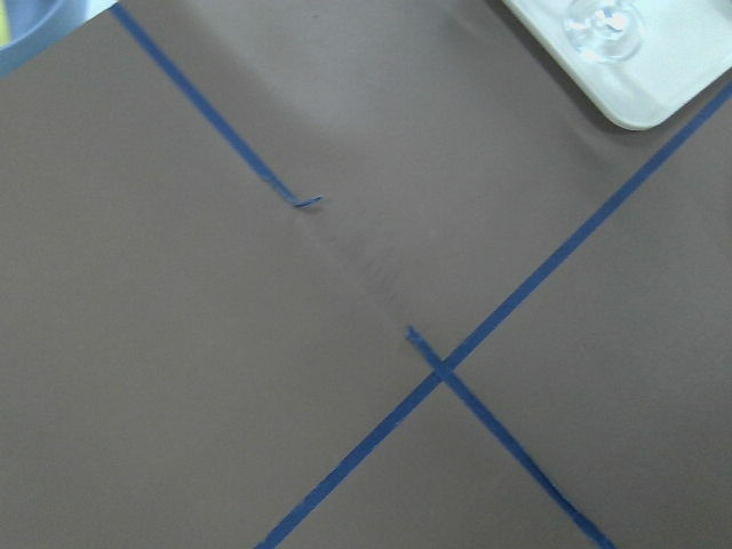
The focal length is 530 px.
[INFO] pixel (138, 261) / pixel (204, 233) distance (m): 0.05
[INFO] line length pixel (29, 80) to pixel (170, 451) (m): 0.30
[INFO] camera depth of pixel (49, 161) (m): 0.40
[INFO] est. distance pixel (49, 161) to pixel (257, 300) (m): 0.19
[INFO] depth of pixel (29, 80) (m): 0.41
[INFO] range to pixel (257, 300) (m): 0.39
